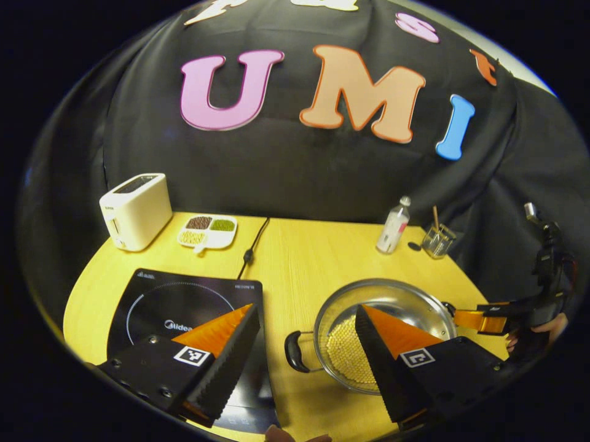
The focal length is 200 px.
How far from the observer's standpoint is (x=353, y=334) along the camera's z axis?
0.27 metres

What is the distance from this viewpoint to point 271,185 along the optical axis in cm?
56.0

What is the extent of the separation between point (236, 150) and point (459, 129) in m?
0.72

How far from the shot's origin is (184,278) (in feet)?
1.00

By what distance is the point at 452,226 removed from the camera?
67.4 cm

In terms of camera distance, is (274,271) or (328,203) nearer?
(274,271)

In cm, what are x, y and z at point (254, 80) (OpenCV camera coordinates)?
(-11.1, -40.4, 36.7)

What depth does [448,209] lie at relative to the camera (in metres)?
0.61

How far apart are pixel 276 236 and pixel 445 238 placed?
20.34 inches

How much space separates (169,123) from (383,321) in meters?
0.67

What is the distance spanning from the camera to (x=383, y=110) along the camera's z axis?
0.41 metres

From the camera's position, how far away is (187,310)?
0.803ft

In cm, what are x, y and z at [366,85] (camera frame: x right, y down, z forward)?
(17.6, -40.3, 36.6)

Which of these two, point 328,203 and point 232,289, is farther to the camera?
point 328,203

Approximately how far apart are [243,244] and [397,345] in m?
0.45

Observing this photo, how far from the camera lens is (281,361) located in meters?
0.23

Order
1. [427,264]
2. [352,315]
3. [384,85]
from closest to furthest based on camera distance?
[352,315] < [384,85] < [427,264]

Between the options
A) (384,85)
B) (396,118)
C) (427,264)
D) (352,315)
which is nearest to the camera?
(352,315)

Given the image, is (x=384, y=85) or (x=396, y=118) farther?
(x=396, y=118)

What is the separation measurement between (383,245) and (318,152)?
0.35 meters

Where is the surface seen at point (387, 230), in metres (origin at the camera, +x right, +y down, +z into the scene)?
(0.250, 0.029, 0.491)

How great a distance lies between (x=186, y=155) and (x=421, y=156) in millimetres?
718

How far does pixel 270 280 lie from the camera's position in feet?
1.29
